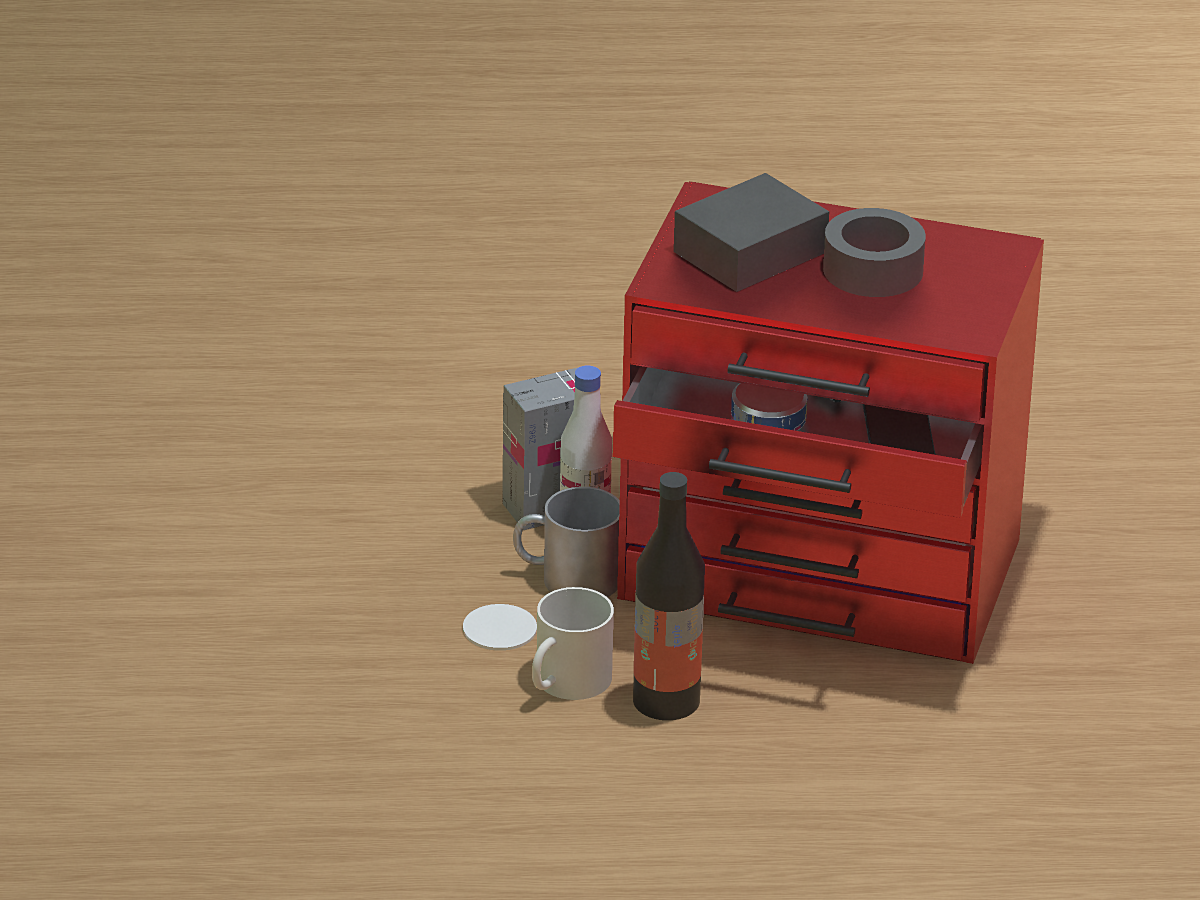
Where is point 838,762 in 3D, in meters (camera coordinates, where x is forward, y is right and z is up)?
(5.279, 0.264, -0.346)

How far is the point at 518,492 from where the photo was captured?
18.447ft

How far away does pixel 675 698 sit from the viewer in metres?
5.32

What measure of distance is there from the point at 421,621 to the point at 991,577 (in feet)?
2.15

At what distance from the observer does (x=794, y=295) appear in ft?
17.39

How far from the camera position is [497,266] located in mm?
6126

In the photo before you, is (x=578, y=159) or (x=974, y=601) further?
(x=578, y=159)

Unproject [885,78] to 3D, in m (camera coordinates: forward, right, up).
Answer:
(6.549, 0.392, 0.511)

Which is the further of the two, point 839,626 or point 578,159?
point 578,159

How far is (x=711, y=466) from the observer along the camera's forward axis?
5241 mm

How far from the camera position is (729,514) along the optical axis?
5.40 m

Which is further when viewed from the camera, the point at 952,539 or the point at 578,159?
the point at 578,159

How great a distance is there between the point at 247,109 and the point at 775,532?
1.36 m

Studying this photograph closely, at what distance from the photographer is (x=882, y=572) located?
17.672ft

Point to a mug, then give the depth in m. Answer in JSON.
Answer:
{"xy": [574, 643], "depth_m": 5.321}

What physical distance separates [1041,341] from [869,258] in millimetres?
774

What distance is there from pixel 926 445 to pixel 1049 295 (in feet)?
2.67

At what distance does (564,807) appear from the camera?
5.20m
